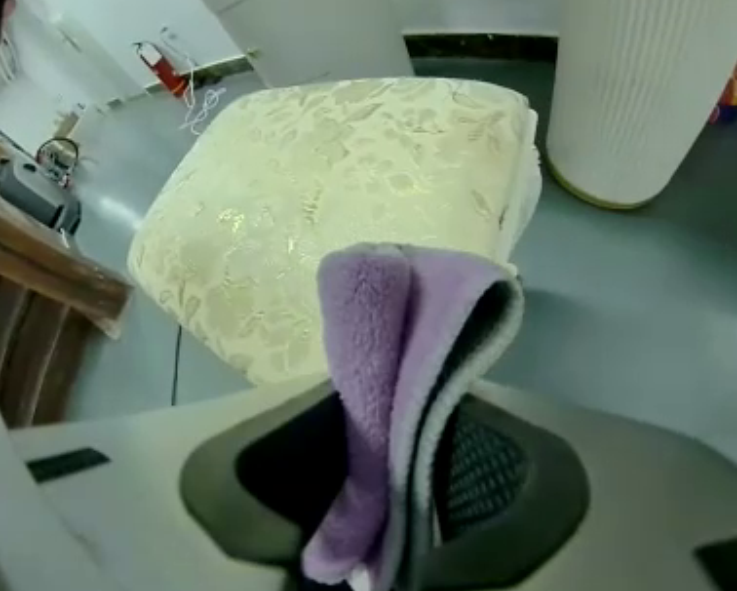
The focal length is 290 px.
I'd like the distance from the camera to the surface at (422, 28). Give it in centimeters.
69.5 cm
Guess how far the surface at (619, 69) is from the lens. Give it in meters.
0.240 m
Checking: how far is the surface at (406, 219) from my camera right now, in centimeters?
15.0 cm
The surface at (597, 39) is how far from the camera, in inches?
9.1 in
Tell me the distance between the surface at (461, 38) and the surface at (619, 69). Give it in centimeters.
67.4 cm
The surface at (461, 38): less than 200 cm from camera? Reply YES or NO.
YES
